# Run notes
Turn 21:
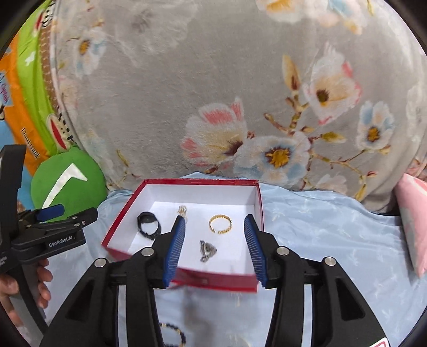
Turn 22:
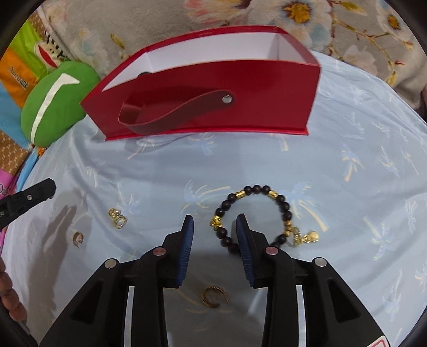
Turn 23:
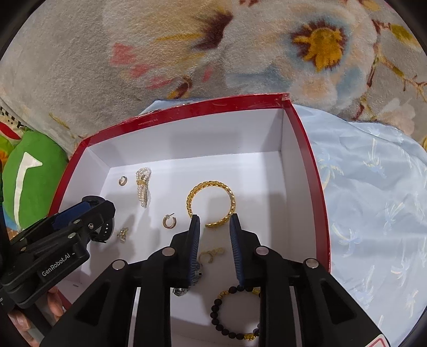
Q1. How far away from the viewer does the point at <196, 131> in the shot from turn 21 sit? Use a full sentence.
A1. Along the camera's viewing axis, the point at <196, 131> in the shot from turn 21 is 397 mm out.

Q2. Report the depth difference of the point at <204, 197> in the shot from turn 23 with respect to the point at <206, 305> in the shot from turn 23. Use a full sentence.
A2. The point at <204, 197> in the shot from turn 23 is farther from the camera than the point at <206, 305> in the shot from turn 23 by 63 mm.

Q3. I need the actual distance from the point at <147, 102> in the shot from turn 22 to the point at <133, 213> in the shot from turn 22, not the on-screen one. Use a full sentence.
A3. In the real scene, the point at <147, 102> in the shot from turn 22 and the point at <133, 213> in the shot from turn 22 are separated by 129 mm, point to point.

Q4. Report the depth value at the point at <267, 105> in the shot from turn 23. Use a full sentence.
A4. Relative to the camera, the point at <267, 105> in the shot from turn 23 sits at a depth of 148 mm.

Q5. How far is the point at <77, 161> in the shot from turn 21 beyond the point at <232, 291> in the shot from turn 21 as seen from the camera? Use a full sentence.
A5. Along the optical axis, the point at <77, 161> in the shot from turn 21 is offset behind the point at <232, 291> in the shot from turn 21 by 215 mm.

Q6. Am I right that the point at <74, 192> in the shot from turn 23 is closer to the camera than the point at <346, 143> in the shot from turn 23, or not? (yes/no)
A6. no

